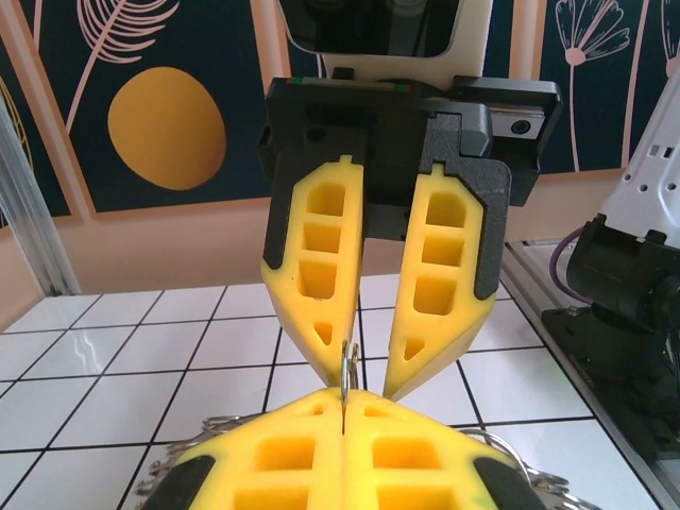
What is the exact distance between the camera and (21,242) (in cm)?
67.2

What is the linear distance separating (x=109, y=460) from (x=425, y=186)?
1.281 ft

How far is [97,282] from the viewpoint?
74.0 cm

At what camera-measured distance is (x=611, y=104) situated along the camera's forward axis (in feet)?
1.990

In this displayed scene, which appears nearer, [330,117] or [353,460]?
[353,460]

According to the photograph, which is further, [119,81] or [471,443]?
[119,81]

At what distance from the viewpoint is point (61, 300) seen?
648mm

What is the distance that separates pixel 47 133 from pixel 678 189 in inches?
30.87

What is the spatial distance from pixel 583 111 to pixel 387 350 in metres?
0.463

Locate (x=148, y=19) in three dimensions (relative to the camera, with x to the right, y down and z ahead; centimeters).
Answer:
(-26.1, -32.6, 57.1)

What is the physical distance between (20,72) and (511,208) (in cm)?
76.5

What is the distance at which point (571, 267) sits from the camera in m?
0.381

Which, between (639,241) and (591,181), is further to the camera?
(591,181)

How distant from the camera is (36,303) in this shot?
65.4cm

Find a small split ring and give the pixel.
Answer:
[347,364]

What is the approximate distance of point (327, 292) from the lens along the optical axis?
12.5 centimetres

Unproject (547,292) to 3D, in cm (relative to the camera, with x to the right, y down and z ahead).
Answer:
(27.7, 4.7, 55.2)

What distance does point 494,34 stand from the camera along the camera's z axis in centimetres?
57.3
